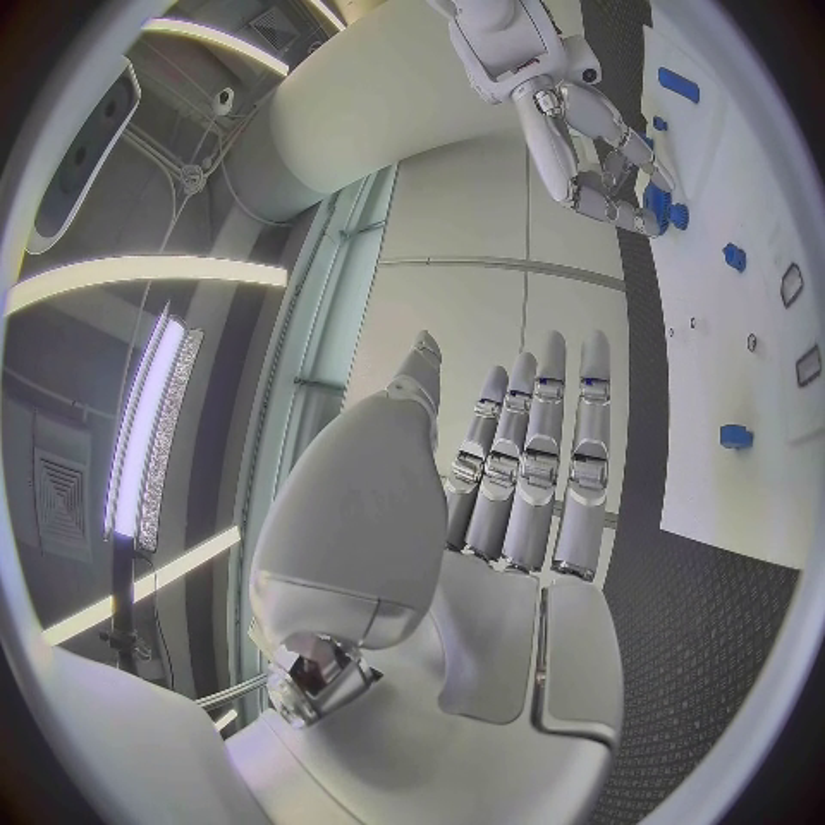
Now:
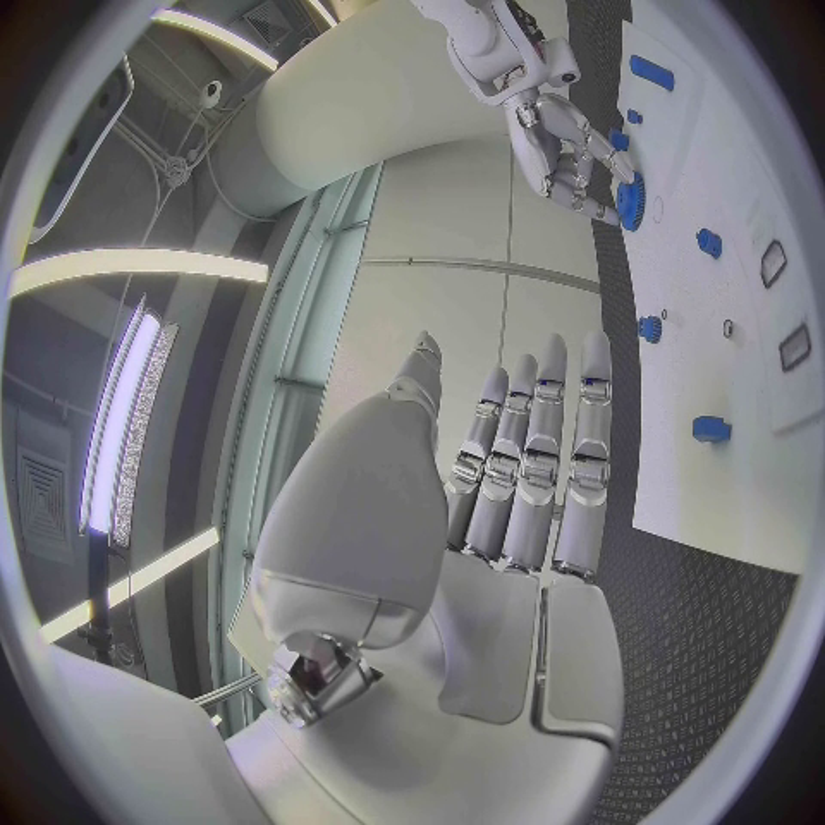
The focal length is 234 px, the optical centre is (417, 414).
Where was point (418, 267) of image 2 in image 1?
[436, 267]
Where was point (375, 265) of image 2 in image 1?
[393, 266]
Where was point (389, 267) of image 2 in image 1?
[407, 267]
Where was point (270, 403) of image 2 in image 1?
[291, 403]
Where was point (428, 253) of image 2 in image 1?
[447, 253]
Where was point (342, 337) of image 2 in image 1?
[362, 338]
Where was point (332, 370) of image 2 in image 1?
[352, 370]
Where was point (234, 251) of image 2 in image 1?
[252, 256]
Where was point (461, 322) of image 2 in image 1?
[481, 321]
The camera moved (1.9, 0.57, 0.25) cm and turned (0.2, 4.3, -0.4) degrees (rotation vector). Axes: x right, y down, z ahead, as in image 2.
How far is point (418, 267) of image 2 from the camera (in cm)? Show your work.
Match in image 1: (436, 267)
Lens distortion: too large to triangulate
Depth by eye ≈ 134.7 cm
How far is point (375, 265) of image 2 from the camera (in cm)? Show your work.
Match in image 1: (393, 266)
Lens distortion: too large to triangulate
Depth by eye ≈ 149.2 cm
